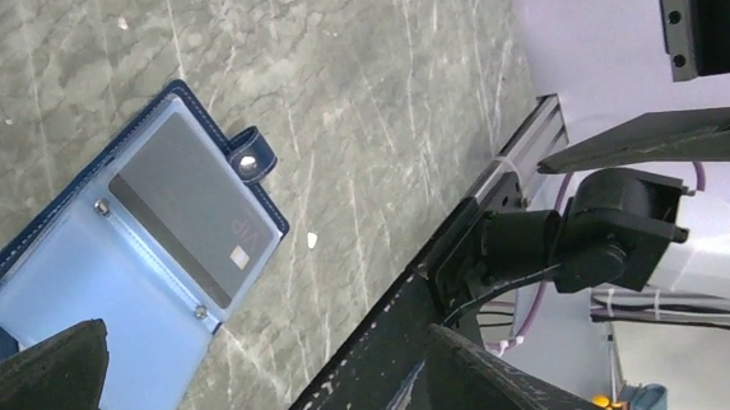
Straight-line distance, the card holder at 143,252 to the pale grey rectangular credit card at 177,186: four centimetres.
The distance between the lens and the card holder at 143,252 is twenty-five centimetres.
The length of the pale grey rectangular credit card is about eight centimetres.
